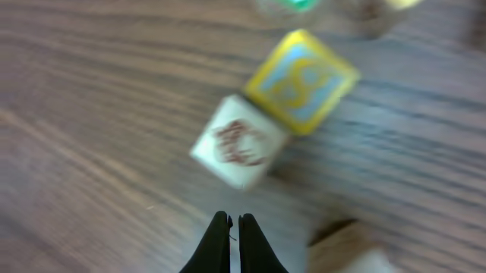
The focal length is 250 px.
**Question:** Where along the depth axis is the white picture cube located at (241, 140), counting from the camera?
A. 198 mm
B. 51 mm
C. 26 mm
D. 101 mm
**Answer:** D

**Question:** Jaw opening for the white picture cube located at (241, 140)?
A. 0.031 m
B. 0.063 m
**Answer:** A

